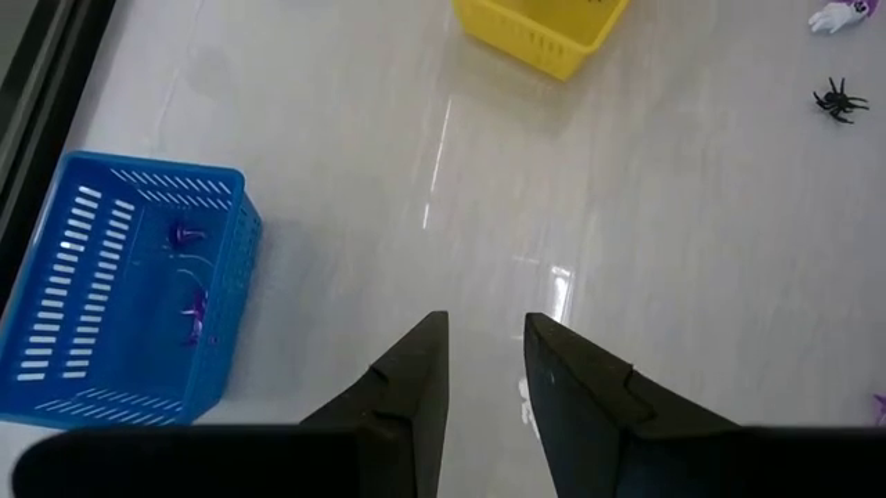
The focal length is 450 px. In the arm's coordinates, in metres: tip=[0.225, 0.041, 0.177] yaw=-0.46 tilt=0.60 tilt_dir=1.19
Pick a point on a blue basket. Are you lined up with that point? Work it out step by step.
Blue basket: pixel (125, 282)
Spot straight below the gripper: (478, 354)
Error right in the picture ~ -0.238 m
Error up in the picture ~ 0.046 m
Picture right, in the arm's axes = (cos(yaw), sin(yaw)) = (cos(-0.46), sin(-0.46)) = (0.896, -0.444)
Picture up, in the arm's axes = (-sin(yaw), cos(yaw)) = (0.444, 0.896)
Move = error right * picture right + error up * picture up = -0.238 * (0.896, -0.444) + 0.046 * (0.444, 0.896) = (-0.193, 0.147) m
New position = tip + move = (0.225, 0.041) + (-0.193, 0.147) = (0.032, 0.188) m
Length of the move = sqrt((-0.193)**2 + 0.147**2) = 0.243 m
Lined up (within 0.02 m)? 0.243 >= 0.02, so no
